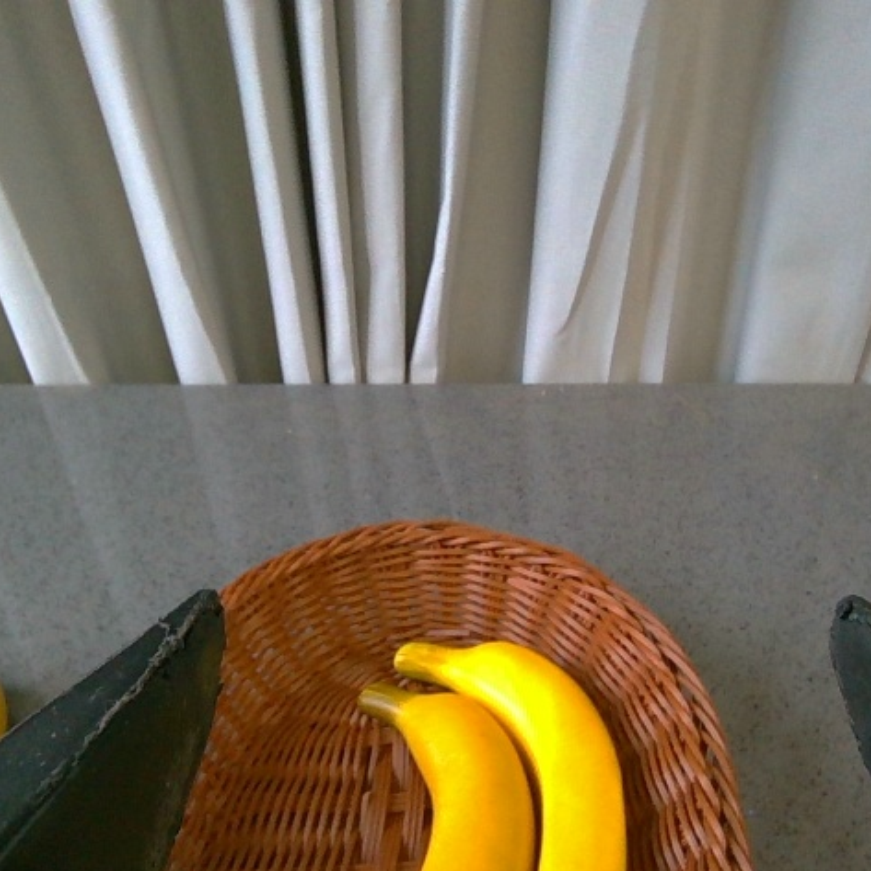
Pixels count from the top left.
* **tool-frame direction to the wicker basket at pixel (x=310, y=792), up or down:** down
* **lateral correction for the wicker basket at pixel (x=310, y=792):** left 3.1 inches
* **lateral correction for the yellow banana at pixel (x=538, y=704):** right 0.9 inches
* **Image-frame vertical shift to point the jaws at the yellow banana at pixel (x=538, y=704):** down
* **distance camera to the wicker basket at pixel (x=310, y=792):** 12.7 inches
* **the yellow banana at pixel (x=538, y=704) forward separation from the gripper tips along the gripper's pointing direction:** 5.7 inches
